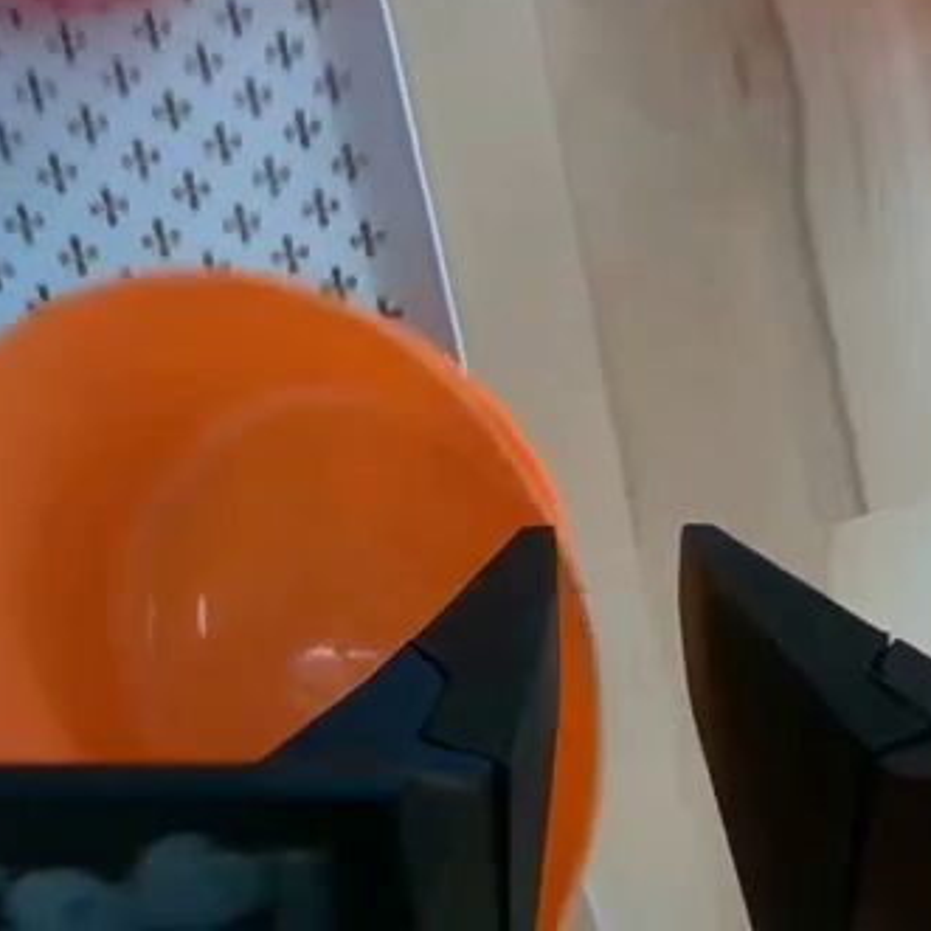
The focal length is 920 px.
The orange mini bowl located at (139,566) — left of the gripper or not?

yep

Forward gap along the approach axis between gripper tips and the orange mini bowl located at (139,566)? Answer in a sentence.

In the pointing direction, the distance still to close between the jaws and the orange mini bowl located at (139,566) is 66mm.

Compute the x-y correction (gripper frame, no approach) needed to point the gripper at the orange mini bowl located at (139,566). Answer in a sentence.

Aligning the claw with the orange mini bowl located at (139,566) in the gripper's frame takes 94mm to the left and 36mm down.

